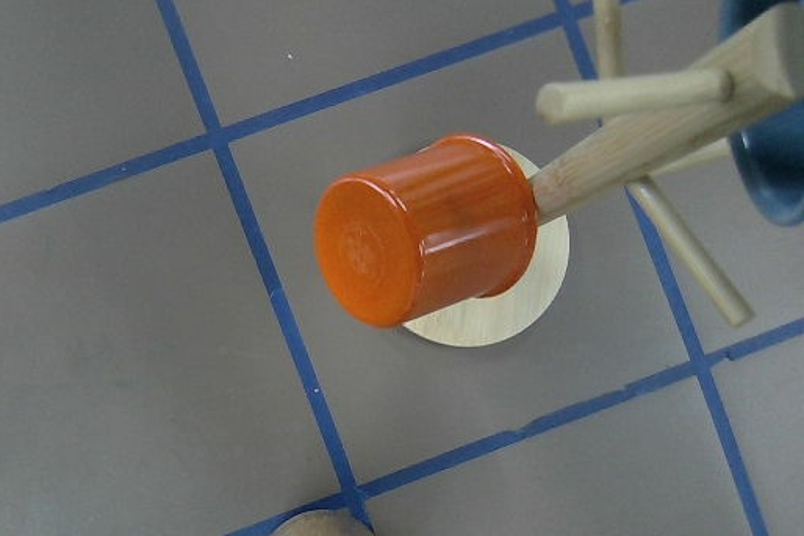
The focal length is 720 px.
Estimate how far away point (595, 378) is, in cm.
46.2
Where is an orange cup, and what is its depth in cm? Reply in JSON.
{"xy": [423, 232], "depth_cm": 28.2}
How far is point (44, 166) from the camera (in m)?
0.445
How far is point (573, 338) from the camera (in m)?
0.461
